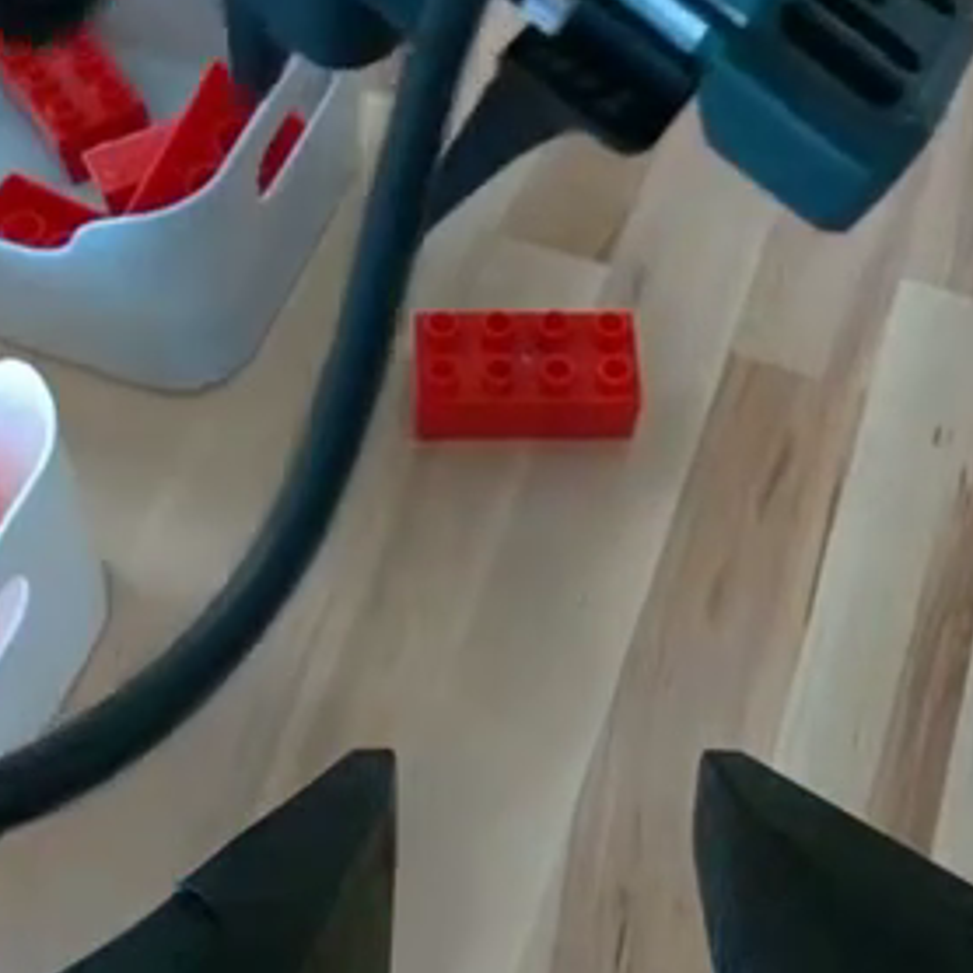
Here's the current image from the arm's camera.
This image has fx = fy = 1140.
Question: Not the length, the width: how wide is the red block at pixel [526, 376]?
Answer: About 1.4 inches

Question: How long is the red block at pixel [526, 376], as best you can tell?
Answer: About 2.4 inches

Question: distance camera the red block at pixel [526, 376]
Answer: About 12.5 inches

